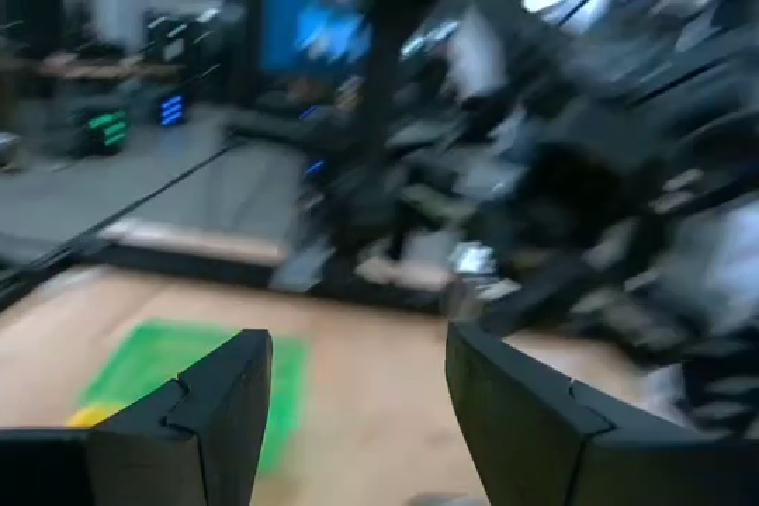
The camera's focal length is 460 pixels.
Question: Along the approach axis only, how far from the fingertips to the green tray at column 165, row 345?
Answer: 0.264 meters from the fingertips.

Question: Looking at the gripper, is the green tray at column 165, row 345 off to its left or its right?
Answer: Left.

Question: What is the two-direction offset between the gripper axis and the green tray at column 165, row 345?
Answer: Move the gripper 0.147 meters to the left and 0.160 meters down.

